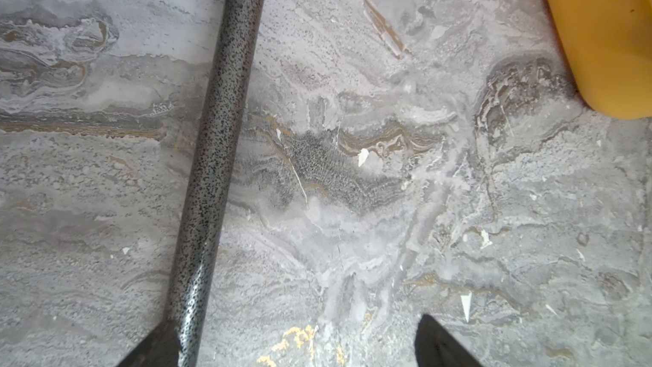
### In a per-half count of items, which half's total, left or right, does the yellow storage box at (605, 14) not add to?
Left.

### Imagine wiping the image blank with a sideways stroke beginning at the left border. Does the speckled grey shaft at (220, 116) vanish ahead of the centre point?
Yes.

### Which side of the image, left or right, is nearer to the yellow storage box at (605, 14)?
Right.

